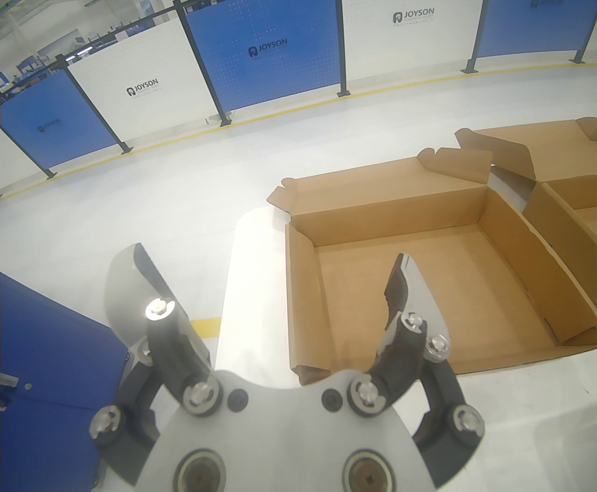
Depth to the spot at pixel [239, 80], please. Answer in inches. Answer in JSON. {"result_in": 99}
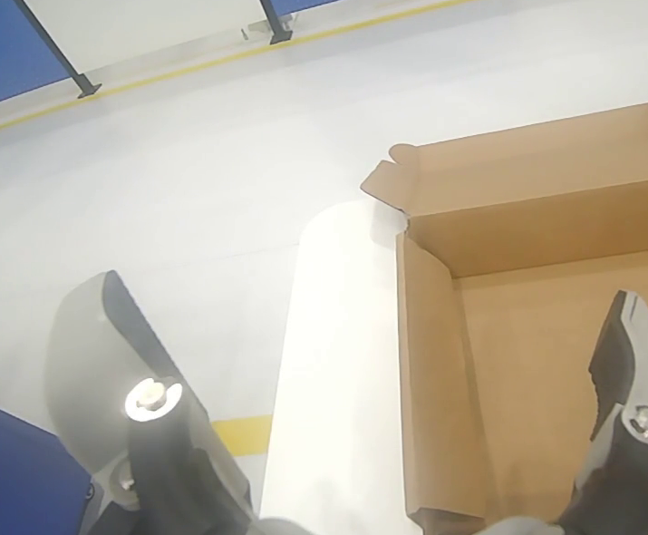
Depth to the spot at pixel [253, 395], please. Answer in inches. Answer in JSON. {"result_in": 51}
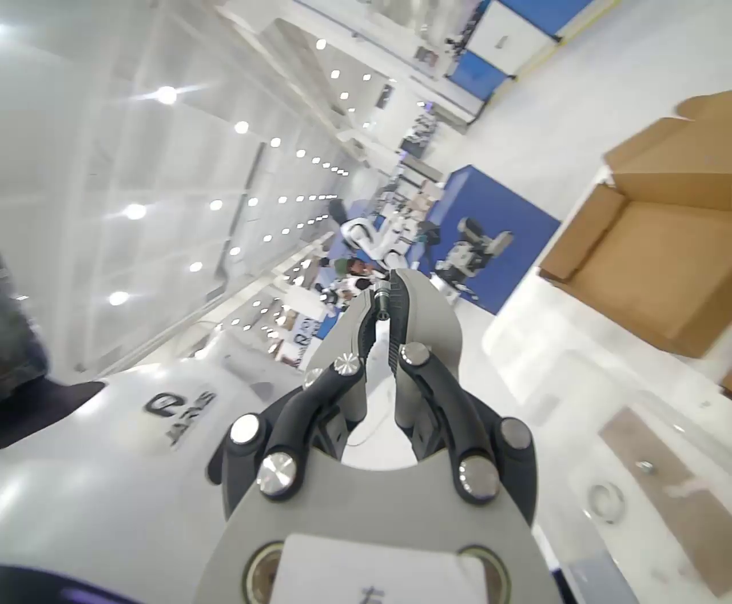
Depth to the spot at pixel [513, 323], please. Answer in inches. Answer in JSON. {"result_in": 27}
